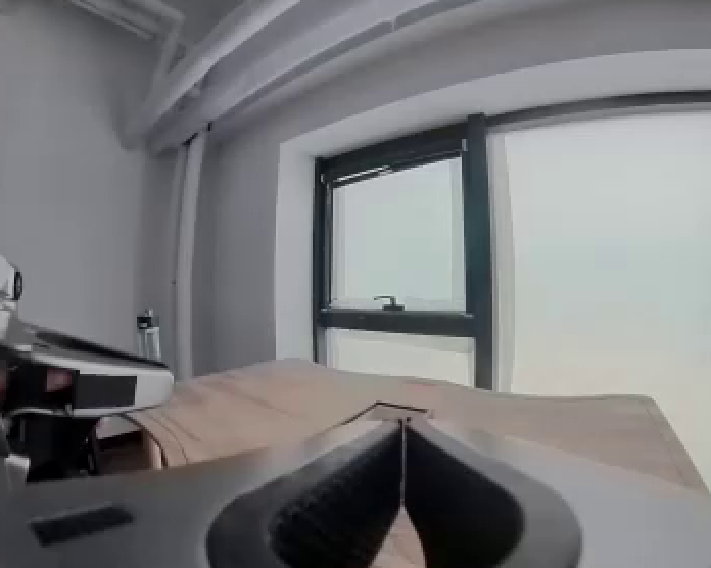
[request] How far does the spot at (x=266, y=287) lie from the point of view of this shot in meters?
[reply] 1.55
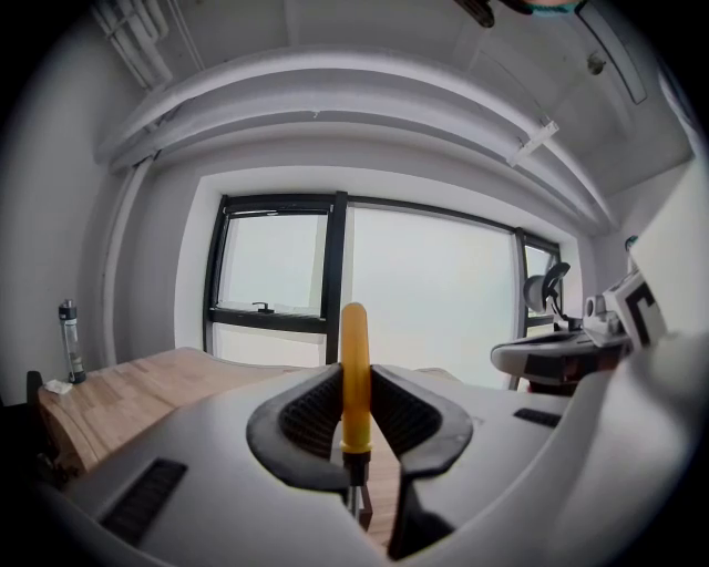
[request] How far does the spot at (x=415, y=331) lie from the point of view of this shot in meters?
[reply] 1.11
